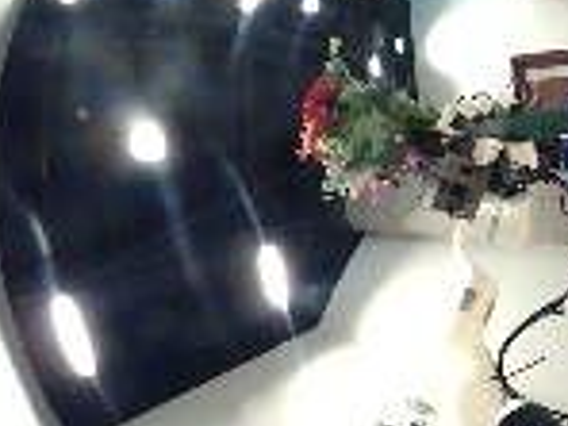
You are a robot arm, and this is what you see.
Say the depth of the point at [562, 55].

2.089 meters.

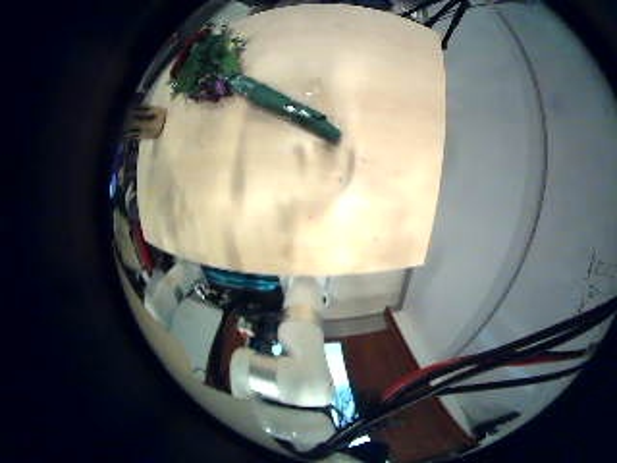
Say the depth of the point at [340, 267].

0.350 meters.

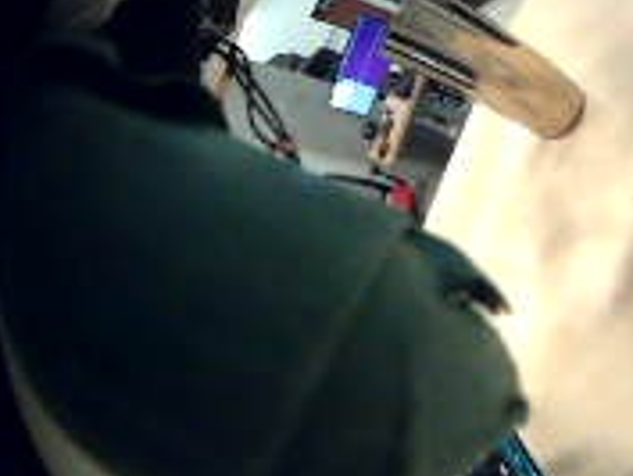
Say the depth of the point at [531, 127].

0.265 meters.

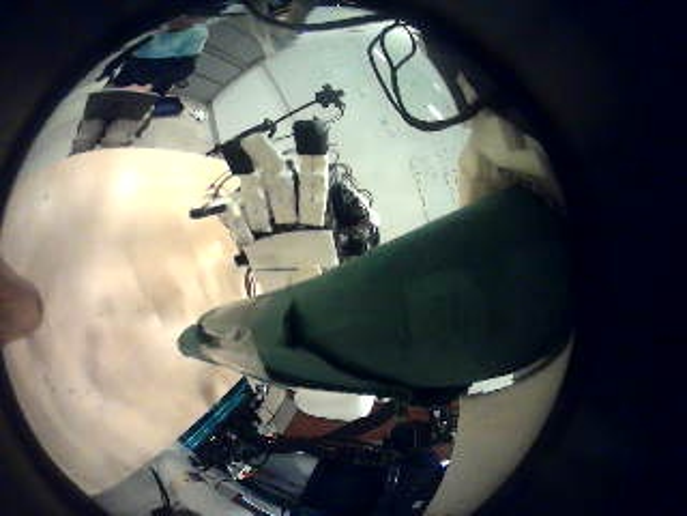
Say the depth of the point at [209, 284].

0.441 meters.

